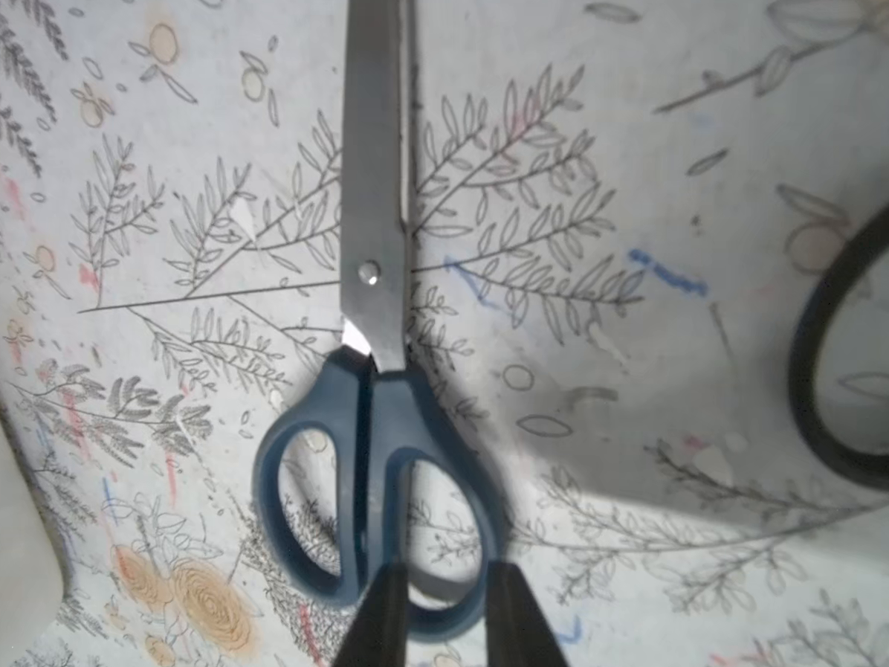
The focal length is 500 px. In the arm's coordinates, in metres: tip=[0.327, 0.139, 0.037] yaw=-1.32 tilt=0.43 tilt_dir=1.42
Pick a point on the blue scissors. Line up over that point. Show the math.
Blue scissors: at (371, 404)
Spot straight below the gripper: (482, 524)
Gap right in the image ≈ -0.026 m
Gap up in the image ≈ 0.023 m
Image right, in the arm's axes = (cos(yaw), sin(yaw)) = (cos(-1.32), sin(-1.32)) = (0.248, -0.969)
Image up, in the arm's axes = (-sin(yaw), cos(yaw)) = (0.969, 0.248)
Move = gap right × image right + gap up × image up = -0.026 × (0.248, -0.969) + 0.023 × (0.969, 0.248) = (0.016, 0.031) m
Target = tip + move = (0.327, 0.139) + (0.016, 0.031) = (0.343, 0.170) m
Distance to move = √(0.016² + 0.031²) = 0.035 m
Lined up before the move (within 0.02 m)? 0.035 ≥ 0.02, so no
